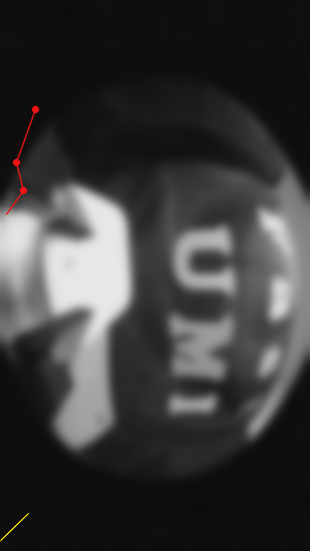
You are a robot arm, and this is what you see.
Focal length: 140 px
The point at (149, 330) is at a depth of 57.7 centimetres.
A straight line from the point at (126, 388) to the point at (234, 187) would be 129.0 centimetres long.
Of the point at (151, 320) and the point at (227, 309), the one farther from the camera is the point at (151, 320).
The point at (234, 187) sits 49.7 centimetres from the camera.
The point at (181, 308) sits 53.8 centimetres from the camera.
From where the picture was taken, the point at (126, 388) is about 54.4 centimetres away.
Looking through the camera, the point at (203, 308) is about 50.6 centimetres away.
